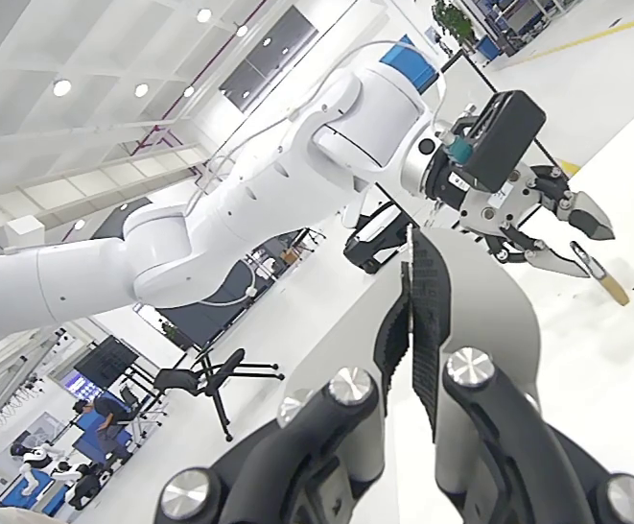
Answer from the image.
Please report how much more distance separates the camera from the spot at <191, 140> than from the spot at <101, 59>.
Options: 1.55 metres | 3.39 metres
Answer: 1.55 metres
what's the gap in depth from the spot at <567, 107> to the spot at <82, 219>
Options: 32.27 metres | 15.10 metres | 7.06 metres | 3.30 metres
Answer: 3.30 metres
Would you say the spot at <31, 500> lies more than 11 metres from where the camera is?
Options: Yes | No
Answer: No
